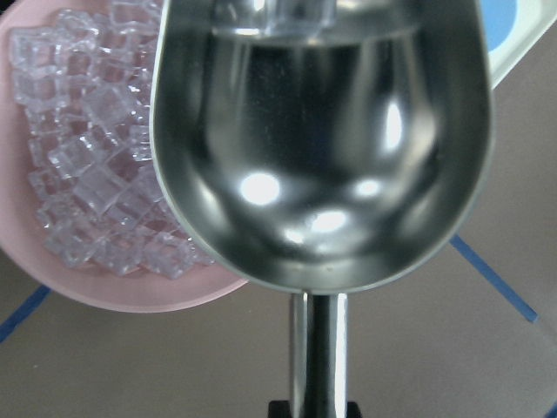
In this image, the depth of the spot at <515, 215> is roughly 361 mm.
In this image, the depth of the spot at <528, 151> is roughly 363 mm.
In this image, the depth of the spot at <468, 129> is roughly 139 mm.
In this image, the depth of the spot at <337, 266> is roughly 126 mm.
